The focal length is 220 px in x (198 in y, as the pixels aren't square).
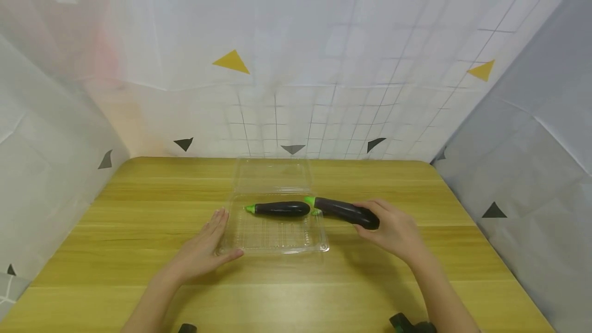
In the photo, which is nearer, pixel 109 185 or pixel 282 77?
pixel 282 77

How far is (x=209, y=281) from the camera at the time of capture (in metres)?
0.445

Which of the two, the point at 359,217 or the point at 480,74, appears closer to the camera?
the point at 359,217

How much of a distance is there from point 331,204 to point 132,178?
22.48 inches

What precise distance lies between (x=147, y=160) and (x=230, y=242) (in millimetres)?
423

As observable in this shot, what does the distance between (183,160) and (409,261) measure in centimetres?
67.1

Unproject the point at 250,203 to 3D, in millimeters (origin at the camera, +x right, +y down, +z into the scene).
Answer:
(-106, 106, 586)

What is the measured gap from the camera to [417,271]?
0.345 metres

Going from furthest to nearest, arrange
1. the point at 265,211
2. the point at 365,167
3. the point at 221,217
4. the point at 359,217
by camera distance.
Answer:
the point at 365,167, the point at 265,211, the point at 221,217, the point at 359,217

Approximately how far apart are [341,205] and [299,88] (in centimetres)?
31.7

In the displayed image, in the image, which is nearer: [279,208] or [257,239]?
[257,239]

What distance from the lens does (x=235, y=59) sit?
45.3cm

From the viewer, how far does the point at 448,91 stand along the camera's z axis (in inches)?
22.02

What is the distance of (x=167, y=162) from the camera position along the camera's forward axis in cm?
69.2

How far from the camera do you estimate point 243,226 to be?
540 millimetres

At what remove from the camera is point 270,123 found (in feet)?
1.987

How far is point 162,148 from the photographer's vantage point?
66.2 centimetres

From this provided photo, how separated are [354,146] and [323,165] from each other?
0.118m

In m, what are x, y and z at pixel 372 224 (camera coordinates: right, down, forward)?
(0.160, 0.119, 0.422)

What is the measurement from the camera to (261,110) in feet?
1.867

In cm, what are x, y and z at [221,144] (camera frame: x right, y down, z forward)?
(-21.0, -8.1, 67.4)

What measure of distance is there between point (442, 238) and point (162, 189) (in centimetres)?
74.4

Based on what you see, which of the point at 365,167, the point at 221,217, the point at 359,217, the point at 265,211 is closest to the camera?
the point at 359,217
